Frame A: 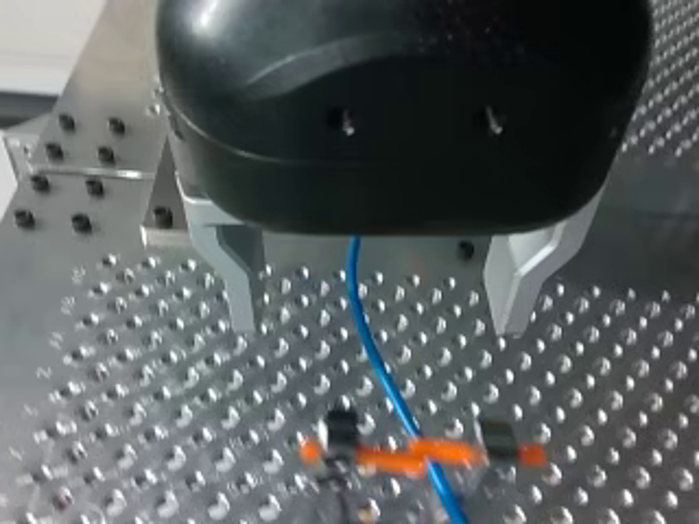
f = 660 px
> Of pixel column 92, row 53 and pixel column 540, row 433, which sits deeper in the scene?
pixel column 92, row 53
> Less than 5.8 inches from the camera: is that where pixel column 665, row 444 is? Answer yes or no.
no
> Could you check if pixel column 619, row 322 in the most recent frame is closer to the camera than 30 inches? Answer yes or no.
yes
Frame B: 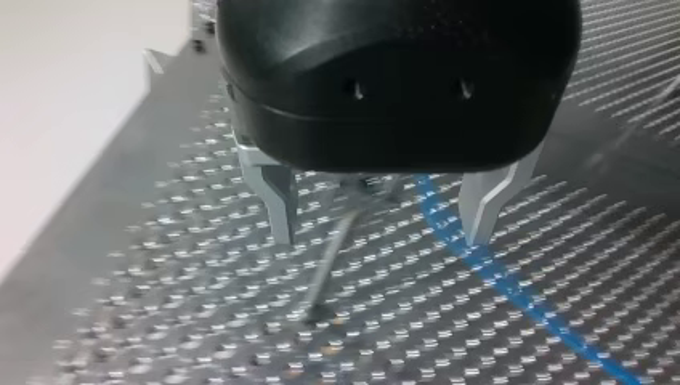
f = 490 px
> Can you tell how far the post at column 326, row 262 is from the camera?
around 10.4 inches
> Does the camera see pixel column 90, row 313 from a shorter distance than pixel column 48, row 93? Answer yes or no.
yes
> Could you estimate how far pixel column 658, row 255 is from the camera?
around 16.5 inches
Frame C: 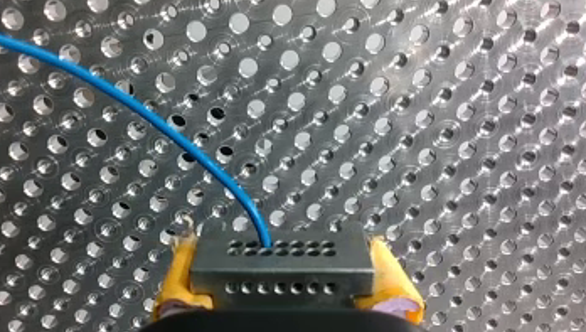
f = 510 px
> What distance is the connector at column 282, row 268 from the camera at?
around 4.4 inches
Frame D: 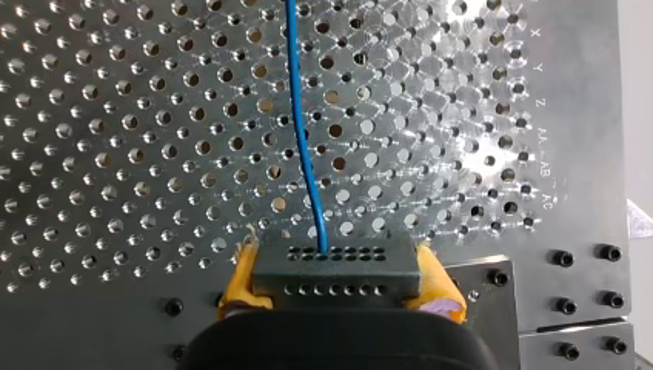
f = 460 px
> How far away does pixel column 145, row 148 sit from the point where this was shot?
around 11.0 inches
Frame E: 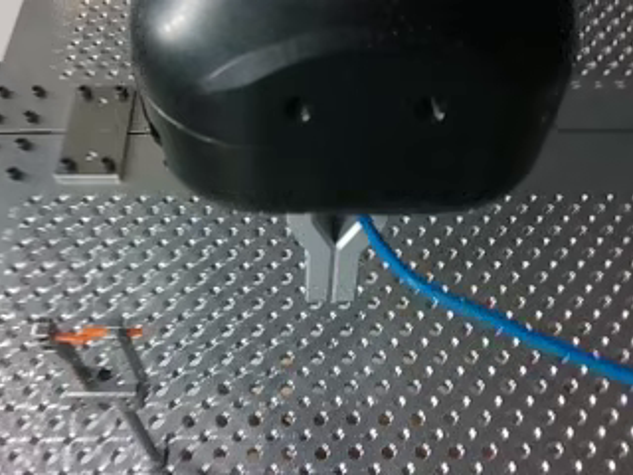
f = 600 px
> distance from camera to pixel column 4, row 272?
around 16.2 inches
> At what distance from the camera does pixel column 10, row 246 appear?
around 16.7 inches
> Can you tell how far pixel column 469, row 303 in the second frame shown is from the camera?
around 13.5 inches
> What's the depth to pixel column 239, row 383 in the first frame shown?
around 11.9 inches
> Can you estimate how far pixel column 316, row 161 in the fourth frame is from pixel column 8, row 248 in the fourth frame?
around 7.7 inches
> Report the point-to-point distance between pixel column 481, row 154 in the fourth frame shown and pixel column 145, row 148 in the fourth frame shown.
around 7.9 inches
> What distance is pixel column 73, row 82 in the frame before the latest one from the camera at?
around 10.8 inches
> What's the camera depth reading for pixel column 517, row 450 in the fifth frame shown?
around 14.3 inches
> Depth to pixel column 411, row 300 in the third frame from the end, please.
around 4.5 inches
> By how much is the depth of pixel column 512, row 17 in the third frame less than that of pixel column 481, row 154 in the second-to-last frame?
1.6 inches
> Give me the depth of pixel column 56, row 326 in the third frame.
around 11.3 inches
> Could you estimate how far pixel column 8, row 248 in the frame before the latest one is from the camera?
around 11.2 inches
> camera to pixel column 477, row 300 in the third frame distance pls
around 11.6 inches
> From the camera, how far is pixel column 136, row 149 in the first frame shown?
around 16.0 inches
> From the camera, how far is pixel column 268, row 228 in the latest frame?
around 17.5 inches
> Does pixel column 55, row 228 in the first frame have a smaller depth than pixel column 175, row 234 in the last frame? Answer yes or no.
yes
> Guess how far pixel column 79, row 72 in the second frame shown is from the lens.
around 16.2 inches
